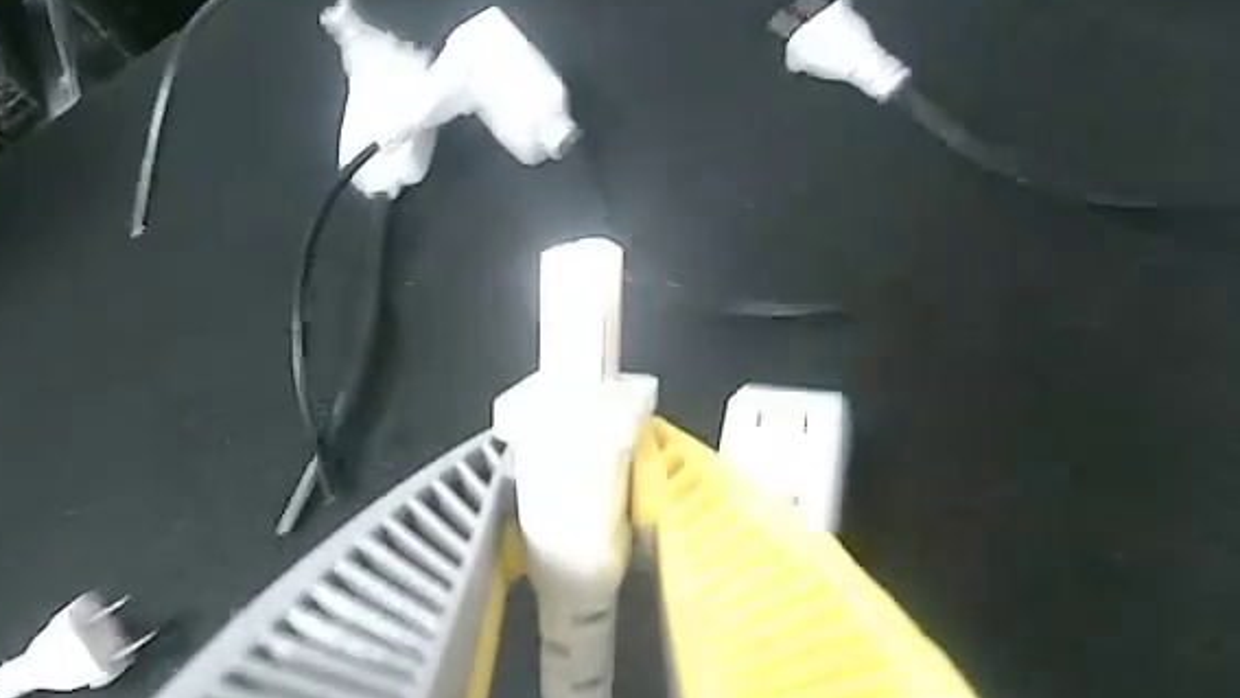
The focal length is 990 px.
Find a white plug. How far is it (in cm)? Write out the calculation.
Pixel: (86, 648)
Edge pixels: (41, 632), (88, 685)
Size in the image = sqrt((88 - 41)^2 + (685 - 632)^2) = 71 px
True size ≈ 2.0 cm
Distance from the camera = focal length * true size / size in the image = 990 * 2.0 / 71 = 27.9 cm
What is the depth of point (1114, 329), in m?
0.275
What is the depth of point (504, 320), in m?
0.327
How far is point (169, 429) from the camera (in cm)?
33.8
